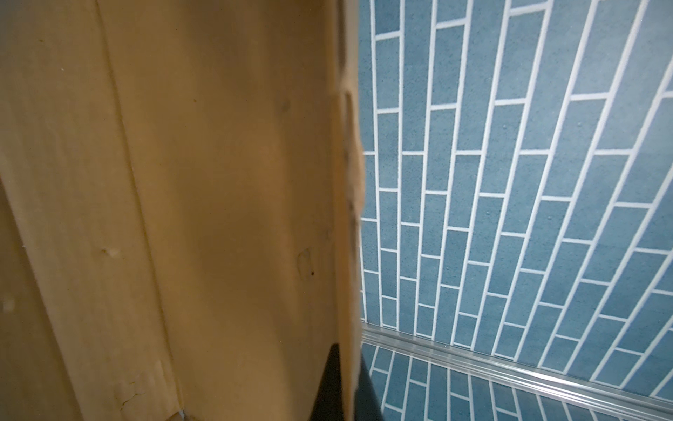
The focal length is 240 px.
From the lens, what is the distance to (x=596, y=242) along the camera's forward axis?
35.4cm

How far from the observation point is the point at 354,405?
0.212 ft

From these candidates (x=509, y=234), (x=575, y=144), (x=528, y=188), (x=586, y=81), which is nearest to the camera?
(x=586, y=81)

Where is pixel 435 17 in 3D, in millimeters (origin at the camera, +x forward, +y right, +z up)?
(312, 123, 250)

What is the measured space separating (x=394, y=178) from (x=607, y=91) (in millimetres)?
274

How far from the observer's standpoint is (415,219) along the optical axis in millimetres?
446

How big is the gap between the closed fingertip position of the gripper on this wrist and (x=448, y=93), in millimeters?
366

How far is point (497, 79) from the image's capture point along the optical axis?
0.315 metres

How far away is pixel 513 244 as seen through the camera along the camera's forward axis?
0.400 m

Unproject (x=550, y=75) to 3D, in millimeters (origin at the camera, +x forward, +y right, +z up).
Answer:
(295, 258, 169)

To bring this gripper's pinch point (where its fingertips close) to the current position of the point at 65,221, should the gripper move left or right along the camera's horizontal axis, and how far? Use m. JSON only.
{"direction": "left", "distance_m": 0.156}

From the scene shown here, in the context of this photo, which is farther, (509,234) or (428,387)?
(428,387)

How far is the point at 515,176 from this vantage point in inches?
14.00

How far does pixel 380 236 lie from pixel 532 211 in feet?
0.830

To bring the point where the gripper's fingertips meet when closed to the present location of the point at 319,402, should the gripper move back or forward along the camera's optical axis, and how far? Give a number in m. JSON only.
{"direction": "back", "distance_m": 0.028}

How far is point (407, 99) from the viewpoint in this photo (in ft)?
1.199

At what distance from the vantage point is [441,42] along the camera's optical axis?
321mm

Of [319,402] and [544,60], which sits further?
[544,60]

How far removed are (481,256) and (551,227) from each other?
0.110m

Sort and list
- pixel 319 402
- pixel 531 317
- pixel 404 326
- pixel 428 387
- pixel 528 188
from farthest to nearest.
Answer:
pixel 404 326
pixel 428 387
pixel 531 317
pixel 528 188
pixel 319 402

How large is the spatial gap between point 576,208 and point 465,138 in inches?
7.24

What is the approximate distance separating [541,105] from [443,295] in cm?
34.9

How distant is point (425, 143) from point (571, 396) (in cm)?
54.5

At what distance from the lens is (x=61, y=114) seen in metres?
0.120

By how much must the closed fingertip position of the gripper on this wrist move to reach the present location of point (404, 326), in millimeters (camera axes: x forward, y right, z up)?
(488, 153, -193)

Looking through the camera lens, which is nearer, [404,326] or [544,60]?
[544,60]

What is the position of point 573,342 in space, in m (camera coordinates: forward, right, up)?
(0.437, 0.427, -0.210)
